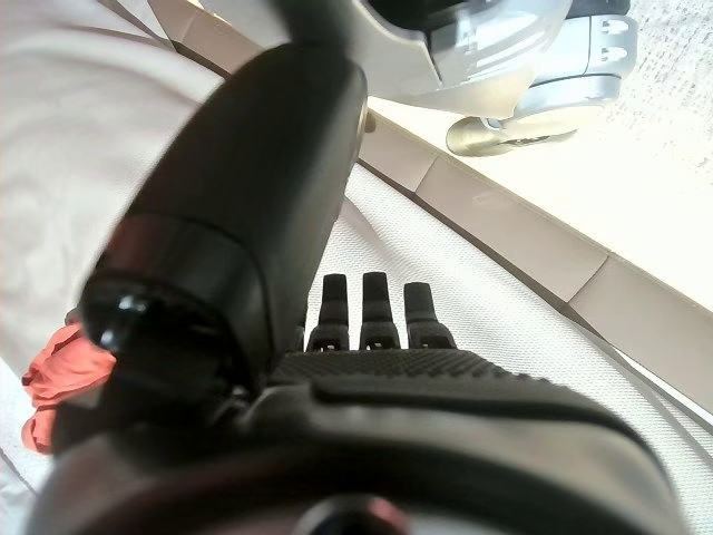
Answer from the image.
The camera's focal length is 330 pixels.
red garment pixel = (50, 385)
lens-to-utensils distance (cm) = not in the image
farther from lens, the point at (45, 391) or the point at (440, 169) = point at (440, 169)
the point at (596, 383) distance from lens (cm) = 33.6
